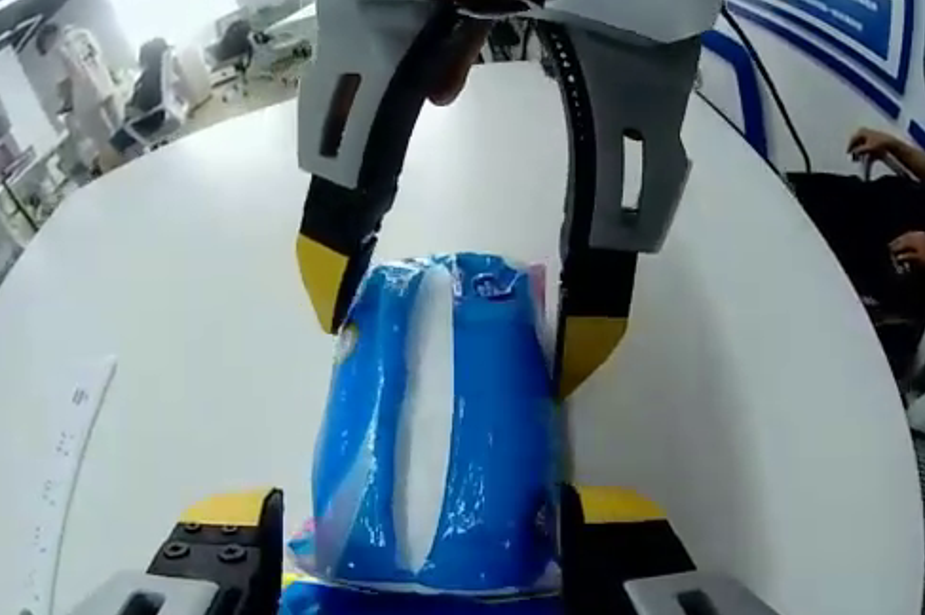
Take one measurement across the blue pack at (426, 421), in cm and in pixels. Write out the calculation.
Actual size ≈ 7.5 cm
Edges: (323, 418), (555, 425)
Apparent size = sqrt((555 - 323)^2 + (425 - 418)^2) = 232 px
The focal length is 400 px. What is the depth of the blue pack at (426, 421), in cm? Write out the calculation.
Depth = focal length * actual size / apparent size = 400 * 7.5 / 232 = 12.9 cm
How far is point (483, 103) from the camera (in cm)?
36.4
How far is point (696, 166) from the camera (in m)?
0.252
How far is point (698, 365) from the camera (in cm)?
16.2
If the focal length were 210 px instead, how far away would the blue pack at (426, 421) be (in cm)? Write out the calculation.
Depth = focal length * actual size / apparent size = 210 * 7.5 / 232 = 6.8 cm
